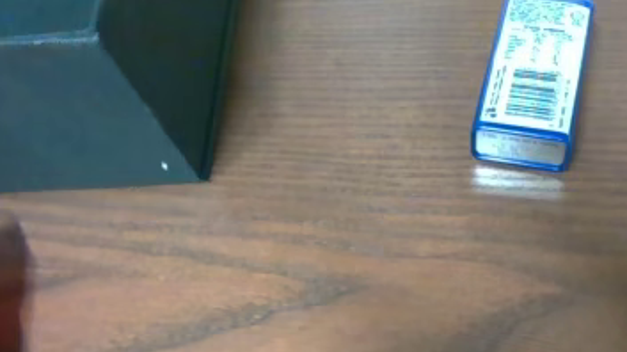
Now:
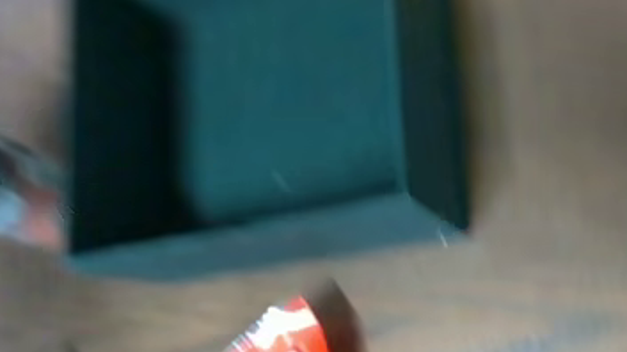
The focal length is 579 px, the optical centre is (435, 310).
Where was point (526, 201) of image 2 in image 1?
[281, 155]
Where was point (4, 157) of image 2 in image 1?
out of view
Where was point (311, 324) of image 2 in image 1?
out of view
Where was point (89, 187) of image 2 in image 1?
out of view
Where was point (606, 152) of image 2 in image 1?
[376, 118]
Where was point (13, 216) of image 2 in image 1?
out of view
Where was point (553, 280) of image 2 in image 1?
[295, 238]
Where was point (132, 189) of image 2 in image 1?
out of view
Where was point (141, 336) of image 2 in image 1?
out of view
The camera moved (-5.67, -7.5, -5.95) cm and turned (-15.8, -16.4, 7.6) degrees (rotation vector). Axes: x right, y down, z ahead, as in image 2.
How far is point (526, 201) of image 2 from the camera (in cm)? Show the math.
Match in image 1: (281, 155)
Lens distortion: small
With the camera's turn undone = (281, 155) rotated by (15.8, 16.4, -7.6) degrees = (412, -11)
Disparity in y = -11 - 201 = -212 px
Pixels from centre = -11 - 310 = -321 px
Depth = (focal length × move down - pixels from centre × move ahead) / disparity = (579 × (-7.5) - (-321) × (-5.95)) / (-212) = (-4342.5 - 1909.95) / (-212) = -6252.45 / (-212) = 29.5 cm
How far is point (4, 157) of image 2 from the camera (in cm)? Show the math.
Match in image 1: out of view, so can't triangulate
Depth by eye ≈ 35.3 cm
